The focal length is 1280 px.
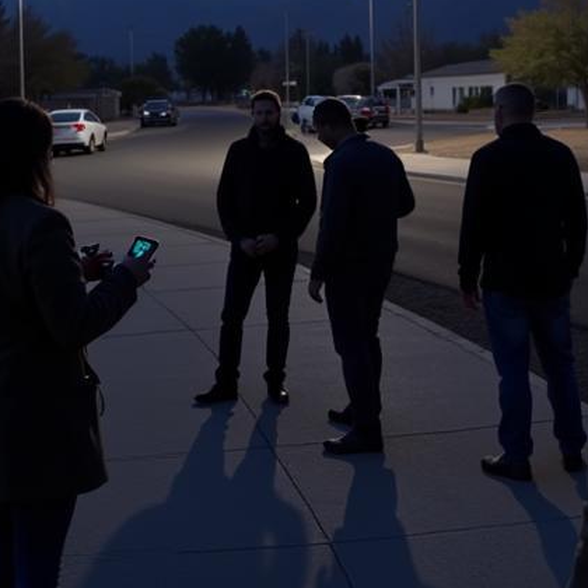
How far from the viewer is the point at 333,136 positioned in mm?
6555

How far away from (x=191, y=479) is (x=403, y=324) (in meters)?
4.19

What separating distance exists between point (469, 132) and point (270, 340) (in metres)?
43.1

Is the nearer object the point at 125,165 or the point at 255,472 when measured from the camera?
the point at 255,472

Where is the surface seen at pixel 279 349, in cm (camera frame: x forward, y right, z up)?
(755, -9, -32)

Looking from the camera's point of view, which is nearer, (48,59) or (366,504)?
(366,504)

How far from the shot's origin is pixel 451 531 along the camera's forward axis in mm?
5324

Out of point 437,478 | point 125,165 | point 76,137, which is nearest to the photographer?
point 437,478

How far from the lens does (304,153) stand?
757 cm

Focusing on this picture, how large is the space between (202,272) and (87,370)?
9.49m

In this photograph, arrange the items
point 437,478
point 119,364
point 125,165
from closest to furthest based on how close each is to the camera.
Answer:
point 437,478
point 119,364
point 125,165

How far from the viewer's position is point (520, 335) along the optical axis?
5.98m

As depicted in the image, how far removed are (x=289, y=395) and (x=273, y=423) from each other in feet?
1.97

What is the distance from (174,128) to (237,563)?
198 feet

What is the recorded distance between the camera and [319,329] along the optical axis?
32.4 feet

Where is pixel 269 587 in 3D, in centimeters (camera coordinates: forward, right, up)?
(480, -9, -107)

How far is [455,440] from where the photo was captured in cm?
669

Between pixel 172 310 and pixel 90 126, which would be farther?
pixel 90 126

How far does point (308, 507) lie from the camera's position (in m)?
5.67

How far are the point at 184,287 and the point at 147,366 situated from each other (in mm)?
3470

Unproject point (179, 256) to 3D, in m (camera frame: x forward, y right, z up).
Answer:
(14.57, -1.30, 0.43)

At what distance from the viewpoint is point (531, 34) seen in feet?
161

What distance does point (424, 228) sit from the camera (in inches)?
715
